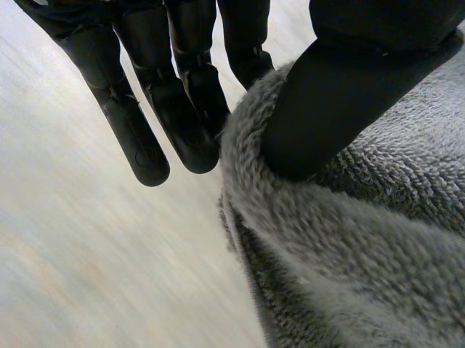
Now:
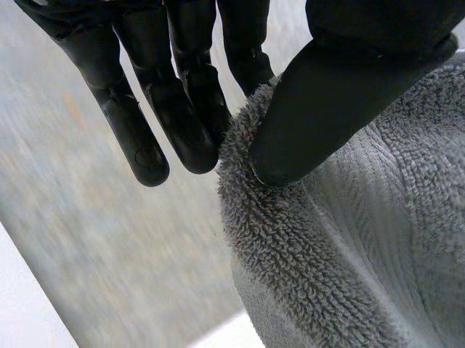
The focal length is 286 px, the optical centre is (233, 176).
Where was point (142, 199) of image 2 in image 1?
[79, 336]
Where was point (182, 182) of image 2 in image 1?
[136, 296]
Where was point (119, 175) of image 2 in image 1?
[43, 307]
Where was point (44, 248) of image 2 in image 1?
out of view
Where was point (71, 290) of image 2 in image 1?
out of view
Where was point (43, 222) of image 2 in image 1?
out of view
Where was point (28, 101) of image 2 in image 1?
out of view
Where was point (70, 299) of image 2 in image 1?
out of view
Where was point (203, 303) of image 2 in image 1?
out of view
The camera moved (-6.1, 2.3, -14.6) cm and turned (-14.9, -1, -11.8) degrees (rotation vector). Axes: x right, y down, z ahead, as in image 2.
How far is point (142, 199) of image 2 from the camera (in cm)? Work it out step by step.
Match in image 1: (79, 336)
Lens distortion: small
Corrected for the turn = (79, 336) rotated by (14.9, 1, 11.8) degrees = (79, 219)
Disparity in x = 79 - 142 = -63 px
Pixels from centre = 79 - 233 = -154 px
Depth = (focal length * move right - pixels from centre * move ahead) / disparity = (286 * (-6.1) - (-154) * (-14.6)) / (-63) = (-1744.6 - 2248.4) / (-63) = -3993 / (-63) = 63.4 cm
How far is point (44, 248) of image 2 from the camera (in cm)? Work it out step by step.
Match in image 1: out of view, so can't triangulate
Depth by eye: about 57.7 cm
